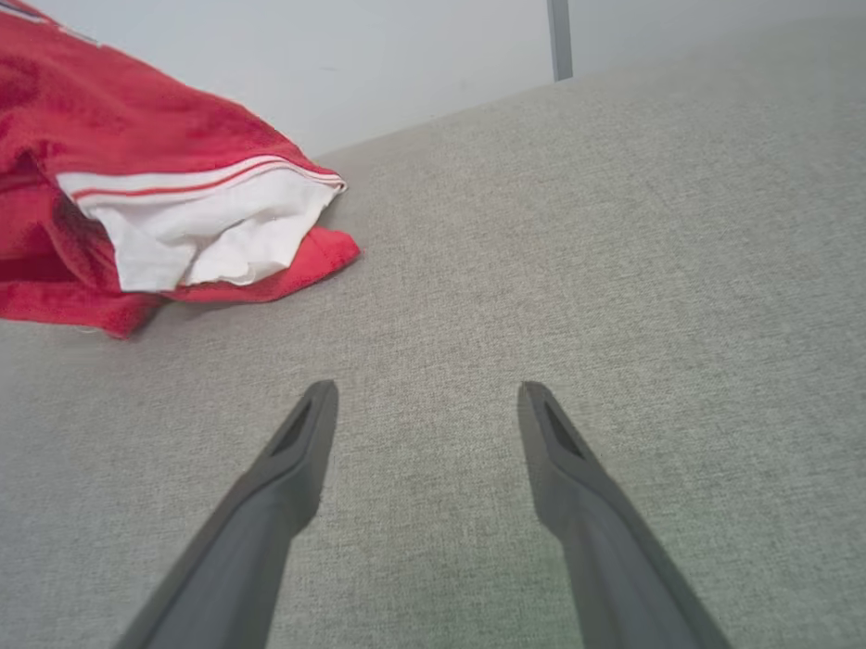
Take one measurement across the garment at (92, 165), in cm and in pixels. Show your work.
True size ≈ 15.9 cm
Opposite edges: (15, 320), (144, 63)
Size in pixels = √((144 − 15)² + (320 − 63)²) = 288 px
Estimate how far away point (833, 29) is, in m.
0.302
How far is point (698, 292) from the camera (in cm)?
18.4
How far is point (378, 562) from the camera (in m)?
0.158
